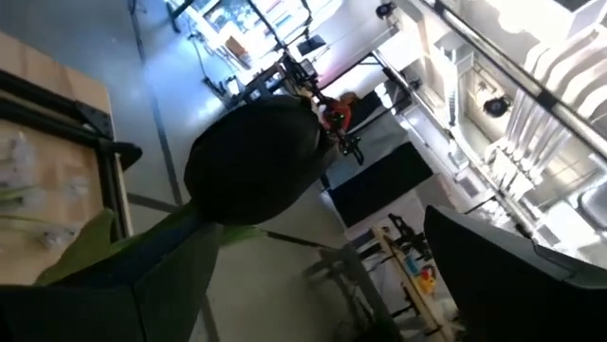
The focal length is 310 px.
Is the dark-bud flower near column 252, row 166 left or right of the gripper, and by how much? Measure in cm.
2.5 cm to the left
